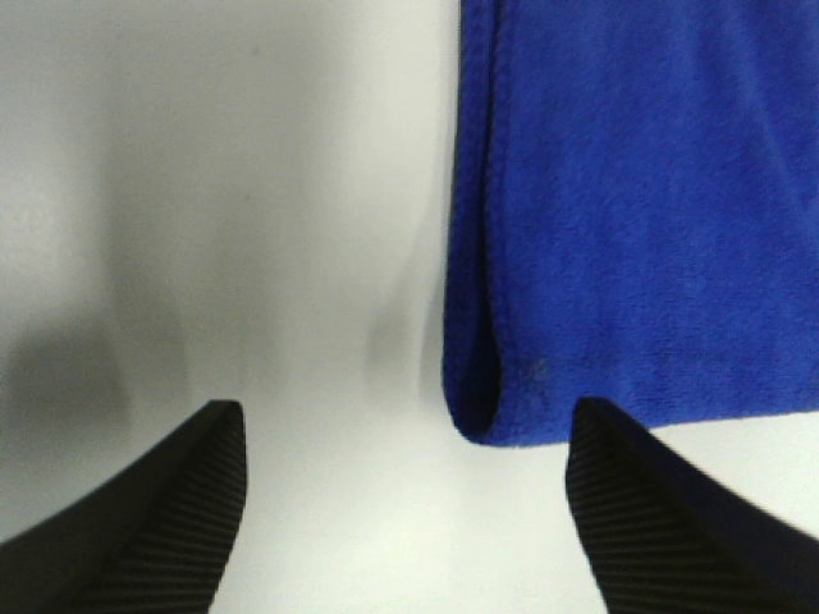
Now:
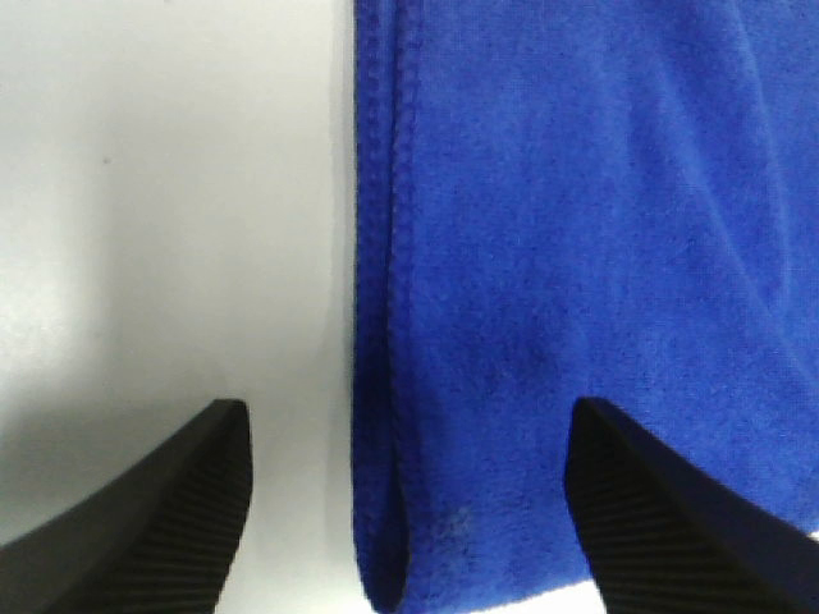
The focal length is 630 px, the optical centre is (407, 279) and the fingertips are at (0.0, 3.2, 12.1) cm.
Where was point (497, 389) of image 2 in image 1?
[568, 268]
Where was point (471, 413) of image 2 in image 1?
[547, 287]
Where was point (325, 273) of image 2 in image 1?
[430, 159]
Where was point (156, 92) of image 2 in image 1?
out of view
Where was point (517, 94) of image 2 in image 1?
[602, 9]
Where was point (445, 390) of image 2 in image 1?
[528, 265]
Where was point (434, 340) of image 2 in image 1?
[521, 222]
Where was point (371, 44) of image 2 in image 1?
out of view
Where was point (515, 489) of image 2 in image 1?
[579, 351]
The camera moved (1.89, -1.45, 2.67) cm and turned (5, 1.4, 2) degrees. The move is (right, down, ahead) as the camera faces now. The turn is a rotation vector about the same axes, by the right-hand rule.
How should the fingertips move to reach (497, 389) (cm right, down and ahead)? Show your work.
Same point in image 1: (568, 268)
Lens distortion: small
Without the rotation = (568, 268) rotated by (-5, -1.4, -2) degrees = (552, 318)
Disparity in y = 318 − 389 = -71 px
Pixels from centre = 318 − 279 = 39 px
Depth = (focal length × move down − pixels from centre × move ahead) / disparity = (630 × (-1.45) − 39 × 2.67) / (-71) = (-913.5 − 104.13) / (-71) = -1017.63 / (-71) = 14.3 cm
Right of the camera = (x − centre x) × depth / focal length = (497 − 407) × 14.3 / 630 = 2.0 cm
Down from the camera = (y − centre y) × depth / focal length = (389 − 279) × 14.3 / 630 = 2.5 cm
Offset = (right, down, depth) − fingertips = (2.0, 2.5, 14.3) − (0.0, 3.2, 12.1) = (2.0, -0.7, 2.2) cm
Between the fingers? no
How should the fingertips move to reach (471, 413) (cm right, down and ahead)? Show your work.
Same point in image 1: (547, 287)
Lens distortion: small
Without the rotation = (547, 287) rotated by (-5, -1.4, -2) degrees = (533, 337)
Disparity in y = 337 − 413 = -76 px
Pixels from centre = 337 − 279 = 58 px
Depth = (focal length × move down − pixels from centre × move ahead) / disparity = (630 × (-1.45) − 58 × 2.67) / (-76) = (-913.5 − 154.86) / (-76) = -1068.36 / (-76) = 14.1 cm
Right of the camera = (x − centre x) × depth / focal length = (471 − 407) × 14.1 / 630 = 1.4 cm
Down from the camera = (y − centre y) × depth / focal length = (413 − 279) × 14.1 / 630 = 3.0 cm
Offset = (right, down, depth) − fingertips = (1.4, 3.0, 14.1) − (0.0, 3.2, 12.1) = (1.4, -0.2, 2.0) cm
Between the fingers? no
